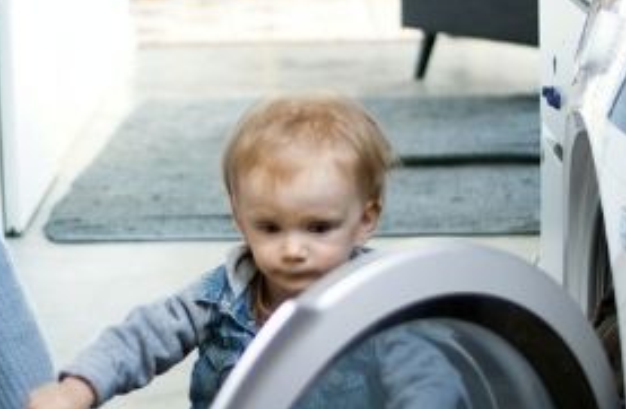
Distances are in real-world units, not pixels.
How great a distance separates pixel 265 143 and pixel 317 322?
1.49 feet

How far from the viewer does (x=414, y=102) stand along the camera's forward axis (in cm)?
561

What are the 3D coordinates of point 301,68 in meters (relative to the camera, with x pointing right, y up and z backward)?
(-0.03, 0.37, -6.16)

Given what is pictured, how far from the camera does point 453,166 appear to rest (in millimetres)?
4882

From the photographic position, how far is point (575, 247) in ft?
7.52

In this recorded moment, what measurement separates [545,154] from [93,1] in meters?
2.45

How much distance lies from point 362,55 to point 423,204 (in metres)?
1.96

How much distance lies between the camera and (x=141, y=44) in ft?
22.1

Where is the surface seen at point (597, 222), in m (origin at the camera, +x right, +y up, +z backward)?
(0.27, -0.02, -2.19)

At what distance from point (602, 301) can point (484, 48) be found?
14.3 feet

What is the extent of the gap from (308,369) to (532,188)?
122 inches

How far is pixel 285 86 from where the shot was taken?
584 cm

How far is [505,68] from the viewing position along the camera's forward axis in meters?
6.13

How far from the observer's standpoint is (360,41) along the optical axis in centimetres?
666

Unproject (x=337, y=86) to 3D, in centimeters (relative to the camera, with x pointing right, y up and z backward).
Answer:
(6, 30, -585)

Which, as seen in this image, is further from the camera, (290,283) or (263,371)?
(290,283)

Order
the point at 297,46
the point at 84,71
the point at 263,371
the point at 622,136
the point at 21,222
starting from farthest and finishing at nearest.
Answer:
the point at 297,46
the point at 84,71
the point at 21,222
the point at 622,136
the point at 263,371

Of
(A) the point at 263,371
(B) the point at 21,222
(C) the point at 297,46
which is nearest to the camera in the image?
(A) the point at 263,371

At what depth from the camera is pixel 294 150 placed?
196 cm

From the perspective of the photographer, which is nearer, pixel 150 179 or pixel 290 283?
pixel 290 283

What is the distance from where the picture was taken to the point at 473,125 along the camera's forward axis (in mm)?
5288

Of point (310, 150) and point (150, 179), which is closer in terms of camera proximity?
point (310, 150)

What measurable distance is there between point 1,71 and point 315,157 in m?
2.35
